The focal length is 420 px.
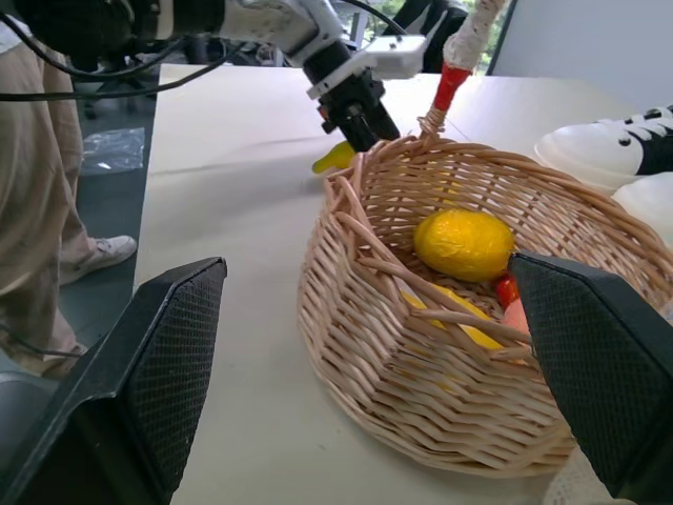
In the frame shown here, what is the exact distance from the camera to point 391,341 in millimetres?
177

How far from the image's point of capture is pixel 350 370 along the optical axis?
8.22 inches

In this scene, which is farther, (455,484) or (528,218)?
(528,218)

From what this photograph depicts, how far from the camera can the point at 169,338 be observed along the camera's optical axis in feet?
0.221

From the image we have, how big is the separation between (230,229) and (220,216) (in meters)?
0.022

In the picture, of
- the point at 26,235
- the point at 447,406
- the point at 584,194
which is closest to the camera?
the point at 447,406

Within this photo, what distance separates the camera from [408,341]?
0.561 ft

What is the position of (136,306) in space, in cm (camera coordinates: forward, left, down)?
(6.9, 3.2, 0.9)

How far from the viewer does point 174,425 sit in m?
0.067

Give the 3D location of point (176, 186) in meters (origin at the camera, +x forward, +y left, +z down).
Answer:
(0.393, 0.147, -0.062)

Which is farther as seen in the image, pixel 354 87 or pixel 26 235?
pixel 26 235

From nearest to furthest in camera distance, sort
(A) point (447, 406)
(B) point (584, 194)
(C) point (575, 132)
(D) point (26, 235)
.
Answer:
(A) point (447, 406), (B) point (584, 194), (C) point (575, 132), (D) point (26, 235)

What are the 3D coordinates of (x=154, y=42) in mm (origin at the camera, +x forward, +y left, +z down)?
(295, 127, -150)

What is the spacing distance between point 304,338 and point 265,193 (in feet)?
0.629

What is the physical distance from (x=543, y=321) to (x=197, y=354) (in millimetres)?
72

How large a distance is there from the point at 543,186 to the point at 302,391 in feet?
0.692

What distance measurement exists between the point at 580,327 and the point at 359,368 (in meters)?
0.140

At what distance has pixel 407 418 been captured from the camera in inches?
7.69

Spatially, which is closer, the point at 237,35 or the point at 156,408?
the point at 156,408

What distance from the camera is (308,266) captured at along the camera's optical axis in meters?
0.238

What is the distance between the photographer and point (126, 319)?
6.6cm

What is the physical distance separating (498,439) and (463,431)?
1.6 centimetres

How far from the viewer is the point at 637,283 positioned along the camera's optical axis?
0.235 metres
